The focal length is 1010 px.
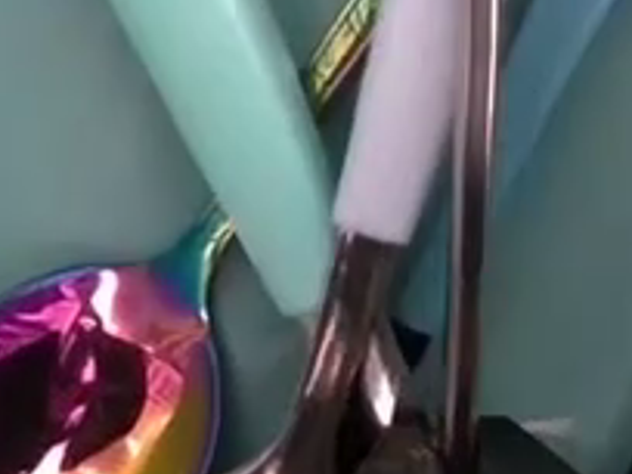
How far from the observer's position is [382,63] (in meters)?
0.09

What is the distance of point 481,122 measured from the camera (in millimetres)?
90

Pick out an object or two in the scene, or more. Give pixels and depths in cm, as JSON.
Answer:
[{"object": "thin metal utensil handle", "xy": [463, 91], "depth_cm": 8.9}]

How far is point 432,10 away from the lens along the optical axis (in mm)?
88

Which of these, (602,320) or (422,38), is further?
(602,320)

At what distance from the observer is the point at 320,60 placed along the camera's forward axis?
0.10m

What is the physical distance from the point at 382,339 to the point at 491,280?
1.8 centimetres

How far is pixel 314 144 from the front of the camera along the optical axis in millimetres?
99

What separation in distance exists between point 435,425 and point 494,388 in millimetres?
15

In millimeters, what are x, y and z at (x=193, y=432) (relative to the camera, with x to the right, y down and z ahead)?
(-13, 21, 110)

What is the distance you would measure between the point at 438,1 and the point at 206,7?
2.2 cm

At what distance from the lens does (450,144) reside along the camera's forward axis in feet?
0.30

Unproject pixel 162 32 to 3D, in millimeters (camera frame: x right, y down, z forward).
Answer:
(-14, -19, 95)

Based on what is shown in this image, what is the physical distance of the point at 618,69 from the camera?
0.337 feet

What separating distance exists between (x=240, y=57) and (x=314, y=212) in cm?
1.6

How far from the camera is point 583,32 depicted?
9.4 centimetres
